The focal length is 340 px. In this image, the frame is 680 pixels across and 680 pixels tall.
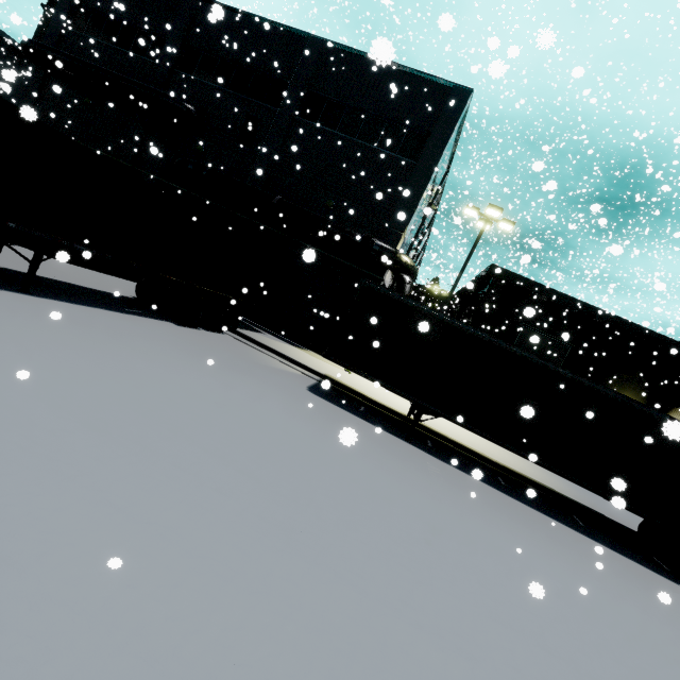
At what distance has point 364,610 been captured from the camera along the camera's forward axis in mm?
3580

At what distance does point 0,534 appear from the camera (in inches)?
104

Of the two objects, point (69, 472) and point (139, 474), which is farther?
point (139, 474)

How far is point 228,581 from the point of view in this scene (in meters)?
3.18

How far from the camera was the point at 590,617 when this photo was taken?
5.50m

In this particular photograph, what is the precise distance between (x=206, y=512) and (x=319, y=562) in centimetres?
141

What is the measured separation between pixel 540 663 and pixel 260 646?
3515mm

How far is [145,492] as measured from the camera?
147 inches

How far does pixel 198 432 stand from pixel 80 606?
3053mm

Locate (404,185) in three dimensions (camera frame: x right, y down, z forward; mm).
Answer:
(3255, -7829, 17219)

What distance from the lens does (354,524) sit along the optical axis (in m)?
4.98

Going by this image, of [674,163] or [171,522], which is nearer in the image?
[171,522]

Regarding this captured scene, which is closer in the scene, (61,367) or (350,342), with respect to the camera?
(61,367)

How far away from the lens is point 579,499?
1266cm

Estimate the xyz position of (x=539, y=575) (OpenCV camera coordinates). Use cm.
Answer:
(358, 422, 610)

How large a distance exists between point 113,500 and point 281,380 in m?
7.25

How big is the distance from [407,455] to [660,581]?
7173 millimetres

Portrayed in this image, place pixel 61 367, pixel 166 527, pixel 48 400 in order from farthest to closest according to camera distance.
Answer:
pixel 61 367
pixel 48 400
pixel 166 527

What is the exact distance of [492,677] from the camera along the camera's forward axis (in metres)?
3.49

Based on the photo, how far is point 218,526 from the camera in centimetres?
374

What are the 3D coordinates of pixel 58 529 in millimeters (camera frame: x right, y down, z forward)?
(-2402, 1621, 2906)

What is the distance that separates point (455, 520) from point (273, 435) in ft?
13.0

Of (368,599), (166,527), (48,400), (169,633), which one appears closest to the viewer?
(169,633)
